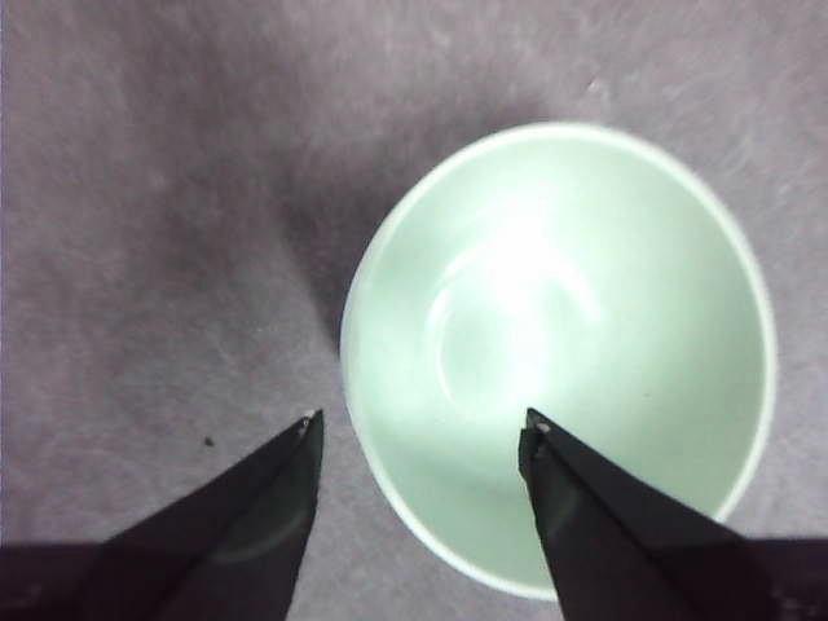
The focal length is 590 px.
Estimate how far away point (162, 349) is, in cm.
23.3
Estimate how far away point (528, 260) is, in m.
0.252
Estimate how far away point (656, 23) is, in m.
0.280
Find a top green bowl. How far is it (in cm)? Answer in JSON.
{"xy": [559, 272], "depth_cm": 25.2}
